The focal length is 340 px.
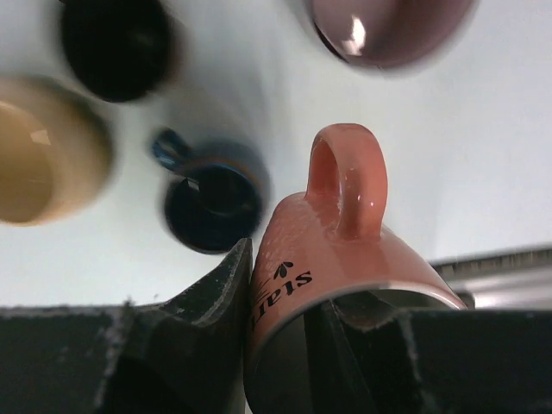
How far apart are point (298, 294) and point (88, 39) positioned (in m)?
0.191

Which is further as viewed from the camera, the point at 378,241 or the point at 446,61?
the point at 446,61

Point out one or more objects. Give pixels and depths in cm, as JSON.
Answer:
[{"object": "salmon-pink mug", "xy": [345, 233], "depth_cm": 10.7}, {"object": "glossy purplish vessel", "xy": [389, 30], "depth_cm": 24.1}]

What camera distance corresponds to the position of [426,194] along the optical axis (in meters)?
0.303

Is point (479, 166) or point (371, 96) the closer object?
point (371, 96)

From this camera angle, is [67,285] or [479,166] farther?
[67,285]

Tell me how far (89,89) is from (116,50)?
0.160 ft

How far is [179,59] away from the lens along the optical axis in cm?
25.2

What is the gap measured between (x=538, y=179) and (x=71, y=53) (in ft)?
1.211

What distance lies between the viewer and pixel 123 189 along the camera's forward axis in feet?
0.981

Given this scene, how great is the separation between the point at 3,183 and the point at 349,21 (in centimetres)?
26.8

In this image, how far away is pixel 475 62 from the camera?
0.256m

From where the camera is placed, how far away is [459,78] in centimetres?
26.1

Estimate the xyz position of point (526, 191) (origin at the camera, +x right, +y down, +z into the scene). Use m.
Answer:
(0.224, -0.016, 0.303)

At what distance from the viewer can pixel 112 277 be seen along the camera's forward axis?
1.118 feet

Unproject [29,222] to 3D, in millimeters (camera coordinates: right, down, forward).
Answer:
(-162, 9, 215)

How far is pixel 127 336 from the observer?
1.40 inches

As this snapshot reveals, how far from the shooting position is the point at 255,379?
3.70 inches
